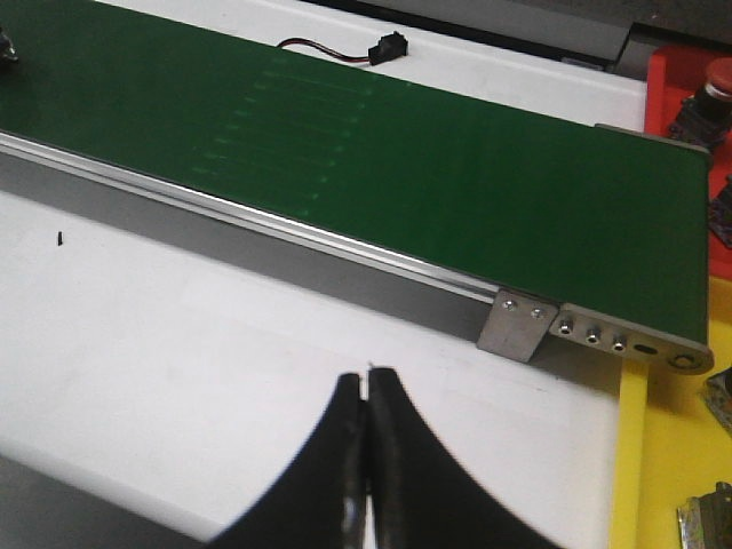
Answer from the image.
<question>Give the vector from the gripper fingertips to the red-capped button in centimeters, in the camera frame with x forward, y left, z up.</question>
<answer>(30.0, -26.0, 17.4)</answer>
